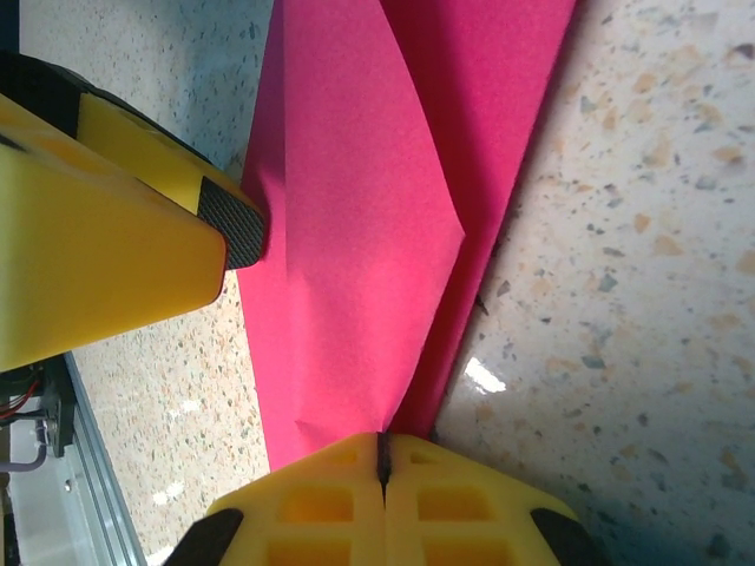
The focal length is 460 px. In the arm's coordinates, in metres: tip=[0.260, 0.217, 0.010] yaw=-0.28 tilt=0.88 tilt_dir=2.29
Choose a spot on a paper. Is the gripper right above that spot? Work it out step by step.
Paper: pixel (355, 236)
Going straight down, the gripper lands at: (404, 452)
Gap right in the picture: about -0.003 m
Gap up in the picture: about 0.045 m
Picture right, in the arm's axes = (cos(yaw), sin(yaw)) = (cos(-0.28), sin(-0.28)) = (0.961, -0.276)
Picture up, in the arm's axes = (-sin(yaw), cos(yaw)) = (0.276, 0.961)
Move = gap right * picture right + gap up * picture up = -0.003 * (0.961, -0.276) + 0.045 * (0.276, 0.961) = (0.010, 0.044) m
Goal = tip + move = (0.260, 0.217) + (0.010, 0.044) = (0.270, 0.261) m
Distance to move = sqrt(0.010^2 + 0.044^2) = 0.045 m
Lined up (within 0.02 m)? 0.045 >= 0.02, so no
